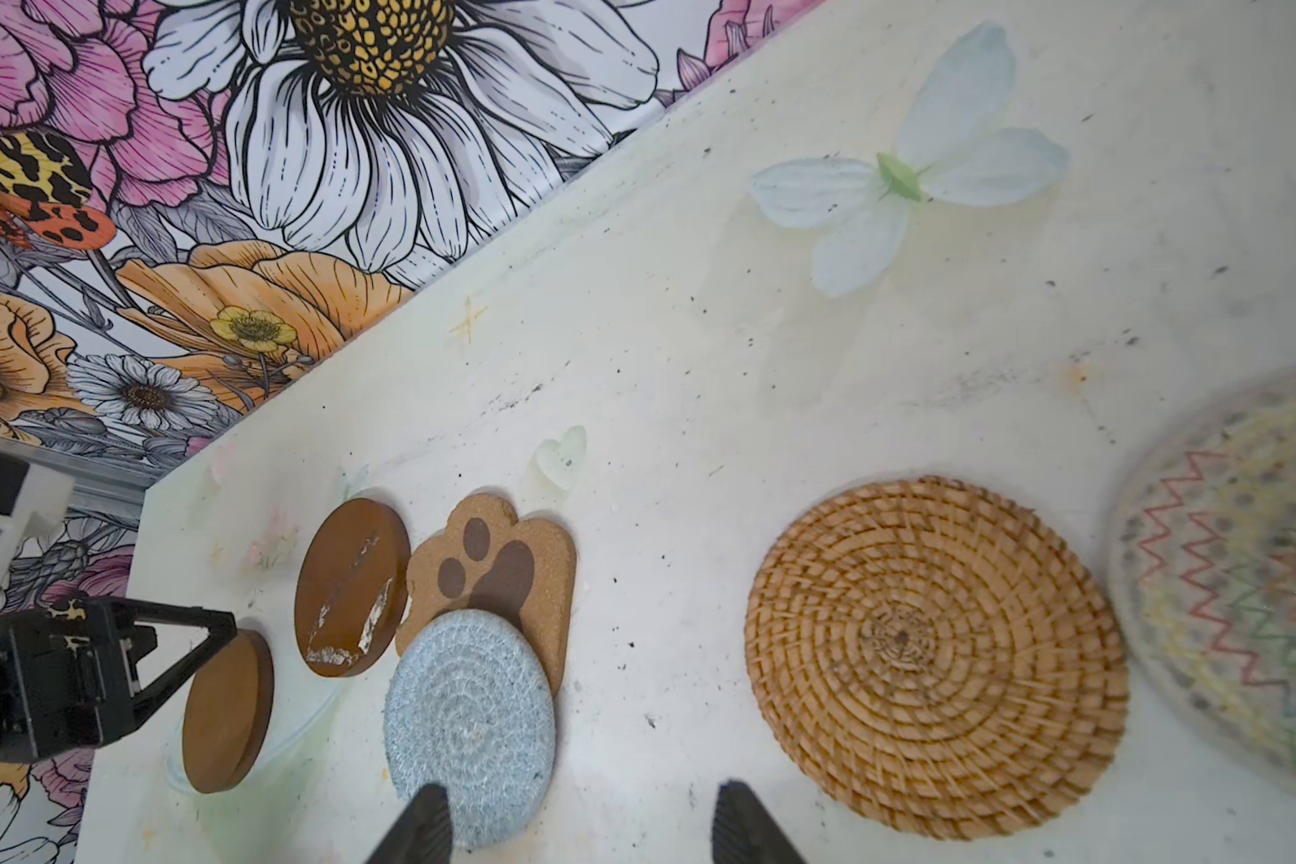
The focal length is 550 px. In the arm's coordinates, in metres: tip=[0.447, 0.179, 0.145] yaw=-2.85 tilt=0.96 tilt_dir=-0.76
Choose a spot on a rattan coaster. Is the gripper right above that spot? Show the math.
Rattan coaster: pixel (940, 666)
Going straight down, the gripper lands at: (784, 750)
Gap right in the picture ≈ 0.053 m
Gap up in the picture ≈ 0.026 m
Picture right, in the arm's axes = (cos(yaw), sin(yaw)) = (cos(-2.85), sin(-2.85)) = (-0.958, -0.287)
Picture up, in the arm's axes = (-sin(yaw), cos(yaw)) = (0.287, -0.958)
Move = gap right × picture right + gap up × picture up = 0.053 × (-0.958, -0.287) + 0.026 × (0.287, -0.958) = (-0.043, -0.040) m
New position = tip + move = (0.447, 0.179) + (-0.043, -0.040) = (0.404, 0.139) m
Length of the move = √((-0.043)² + (-0.040)²) = 0.059 m
Lined up (within 0.02 m)? 0.059 ≥ 0.02, so no
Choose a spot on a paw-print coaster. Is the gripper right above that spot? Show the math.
Paw-print coaster: pixel (495, 564)
Going straight down, the gripper lands at: (784, 750)
Gap right in the picture ≈ -0.141 m
Gap up in the picture ≈ 0.080 m
Picture right, in the arm's axes = (cos(yaw), sin(yaw)) = (cos(-2.85), sin(-2.85)) = (-0.958, -0.287)
Picture up, in the arm's axes = (-sin(yaw), cos(yaw)) = (0.287, -0.958)
Move = gap right × picture right + gap up × picture up = -0.141 × (-0.958, -0.287) + 0.080 × (0.287, -0.958) = (0.158, -0.036) m
New position = tip + move = (0.447, 0.179) + (0.158, -0.036) = (0.605, 0.143) m
Length of the move = √(0.158² + (-0.036)²) = 0.162 m
Lined up (within 0.02 m)? 0.162 ≥ 0.02, so no
